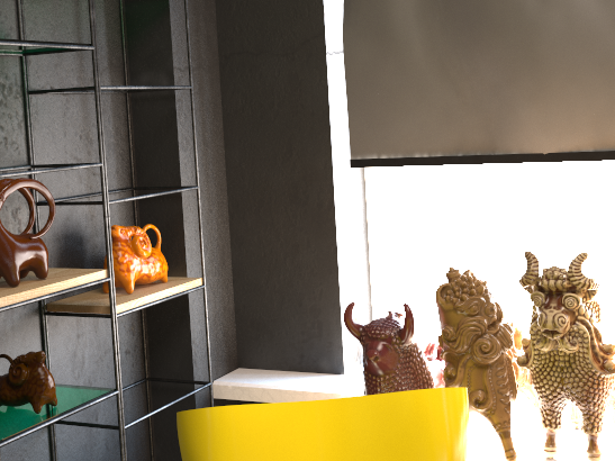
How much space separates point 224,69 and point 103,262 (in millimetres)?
897

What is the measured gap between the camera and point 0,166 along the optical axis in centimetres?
292

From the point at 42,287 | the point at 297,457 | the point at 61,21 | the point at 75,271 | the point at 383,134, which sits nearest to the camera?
the point at 297,457

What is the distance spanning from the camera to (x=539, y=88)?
3102 mm

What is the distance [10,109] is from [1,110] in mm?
38

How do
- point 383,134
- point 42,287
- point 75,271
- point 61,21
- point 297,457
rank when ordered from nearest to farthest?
point 297,457 → point 42,287 → point 75,271 → point 61,21 → point 383,134

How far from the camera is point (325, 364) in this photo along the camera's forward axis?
361 centimetres

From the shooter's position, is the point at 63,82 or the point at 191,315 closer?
the point at 63,82

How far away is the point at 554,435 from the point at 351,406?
0.78m

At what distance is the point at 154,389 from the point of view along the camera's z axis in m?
3.59

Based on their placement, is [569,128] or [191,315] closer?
[569,128]

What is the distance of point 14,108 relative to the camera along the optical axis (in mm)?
2970

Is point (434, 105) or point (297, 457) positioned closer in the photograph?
point (297, 457)

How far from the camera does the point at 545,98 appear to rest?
10.2 feet

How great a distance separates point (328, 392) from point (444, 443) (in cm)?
128

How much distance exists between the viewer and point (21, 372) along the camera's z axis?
277 cm

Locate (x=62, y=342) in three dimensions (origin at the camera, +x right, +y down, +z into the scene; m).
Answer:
(-0.76, 0.35, 3.17)

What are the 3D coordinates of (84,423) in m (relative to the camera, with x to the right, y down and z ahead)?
(-0.67, 0.58, 3.08)

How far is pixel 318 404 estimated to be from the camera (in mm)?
2213

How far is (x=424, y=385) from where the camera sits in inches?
110

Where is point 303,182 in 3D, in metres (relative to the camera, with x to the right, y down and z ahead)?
(-0.02, -0.17, 3.55)

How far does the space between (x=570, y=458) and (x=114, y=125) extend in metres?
1.82

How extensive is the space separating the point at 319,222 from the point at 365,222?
28 centimetres
